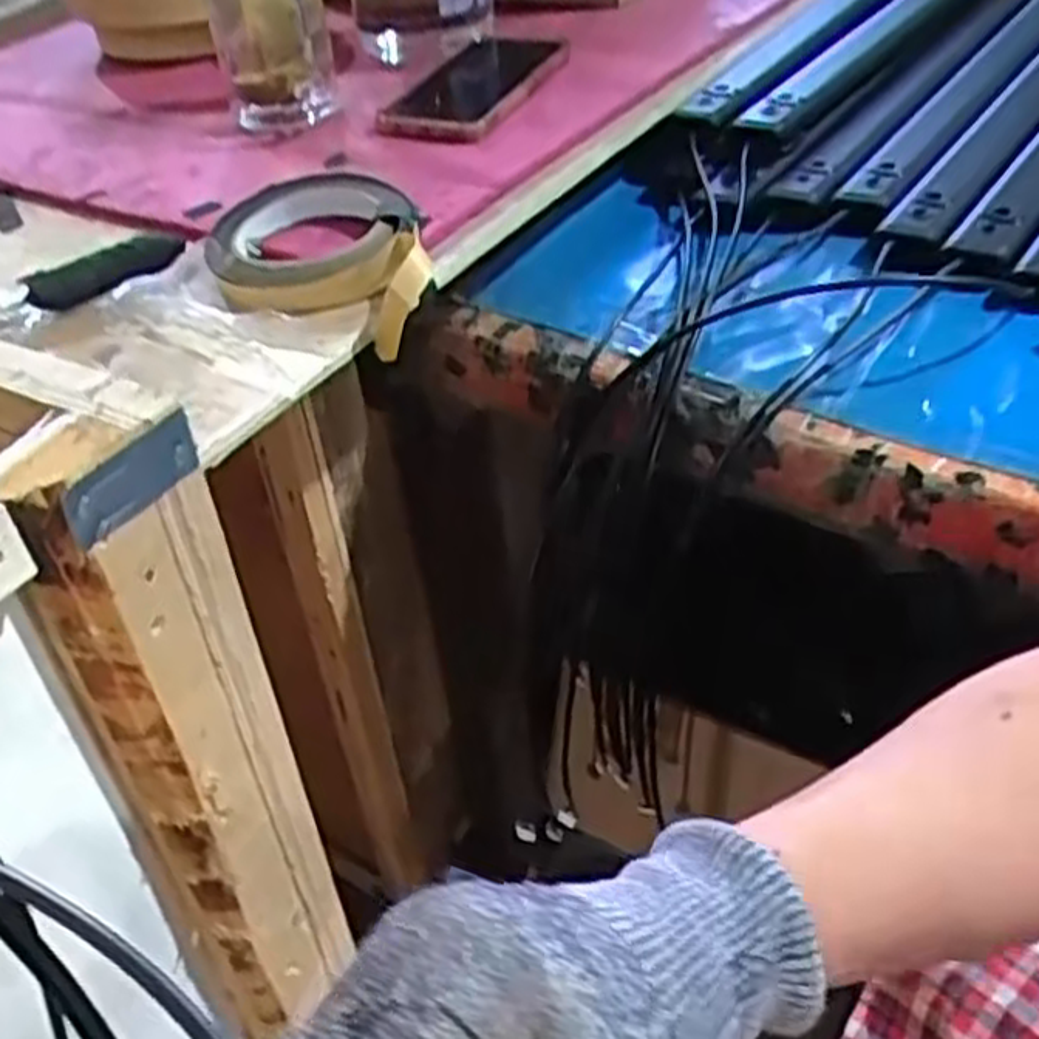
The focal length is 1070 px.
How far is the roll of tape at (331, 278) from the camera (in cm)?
56.6
